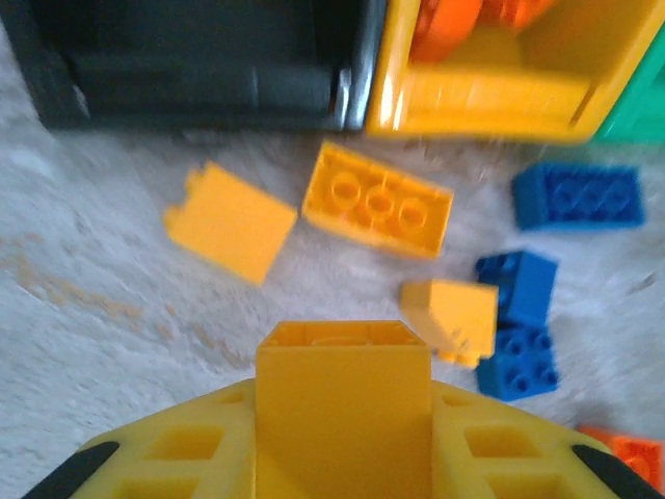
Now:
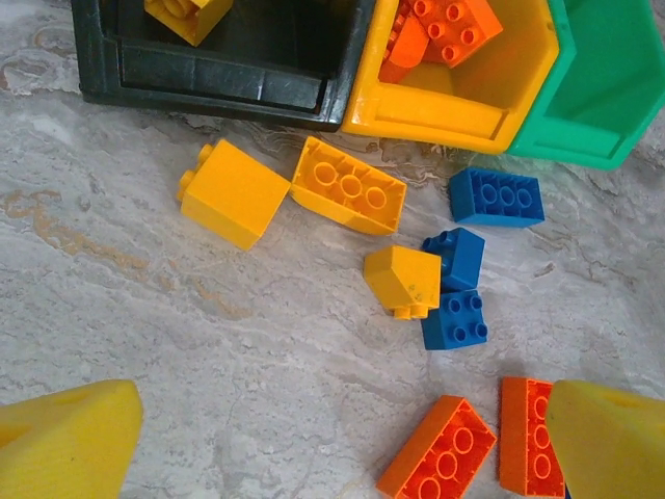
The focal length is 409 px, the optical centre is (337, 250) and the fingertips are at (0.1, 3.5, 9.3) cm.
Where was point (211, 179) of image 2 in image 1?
[200, 215]
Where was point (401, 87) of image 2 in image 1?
[443, 70]
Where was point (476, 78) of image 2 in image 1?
[554, 40]
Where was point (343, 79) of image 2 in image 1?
[361, 69]
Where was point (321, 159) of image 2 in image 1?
[342, 170]
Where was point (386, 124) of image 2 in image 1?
[423, 120]
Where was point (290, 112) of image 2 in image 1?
[296, 118]
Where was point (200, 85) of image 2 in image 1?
[179, 97]
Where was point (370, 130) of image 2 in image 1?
[402, 130]
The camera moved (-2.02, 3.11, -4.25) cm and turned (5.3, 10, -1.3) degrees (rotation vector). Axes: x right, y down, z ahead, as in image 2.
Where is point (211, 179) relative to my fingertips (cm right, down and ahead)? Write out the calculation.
In image 1: (200, 215)
Lens distortion: small
Without the rotation = (200, 215) rotated by (-5.3, -10, 1.3) degrees = (116, 248)
Shift in x = 116 - 211 = -95 px
Pixels from centre = 116 - 337 = -221 px
Depth = (focal length * move right - pixels from centre * move ahead) / shift = (409 * (-2.02) - (-221) * (-4.25)) / (-95) = (-826.18 - 939.25) / (-95) = -1765.43 / (-95) = 18.6 cm
Right of the camera = (x - centre x) * depth / focal length = (211 - 337) * 18.6 / 409 = -5.7 cm
Down from the camera = (y - centre y) * depth / focal length = (179 - 250) * 18.6 / 409 = -3.2 cm
From the fingertips = (right, down, depth) - fingertips = (-5.7, -3.2, 18.6) - (0.1, 3.5, 9.3) = (-5.8, -6.7, 9.3) cm
Between the fingers? no
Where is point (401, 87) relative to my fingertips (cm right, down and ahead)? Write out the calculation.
In image 1: (443, 70)
Lens distortion: small
Without the rotation = (443, 70) rotated by (-5.3, -10, 1.3) degrees = (370, 120)
Shift in y = 120 - 87 = 33 px
Pixels from centre = 120 - 250 = -130 px
Depth = (focal length * move down - pixels from centre * move ahead) / shift = (409 * 3.11 - (-130) * (-4.25)) / 33 = (1271.99 - 552.5) / 33 = 719.49 / 33 = 21.8 cm
Right of the camera = (x - centre x) * depth / focal length = (401 - 337) * 21.8 / 409 = 3.4 cm
Down from the camera = (y - centre y) * depth / focal length = (87 - 250) * 21.8 / 409 = -8.7 cm
From the fingertips = (right, down, depth) - fingertips = (3.4, -8.7, 21.8) - (0.1, 3.5, 9.3) = (3.3, -12.2, 12.5) cm
Between the fingers? no
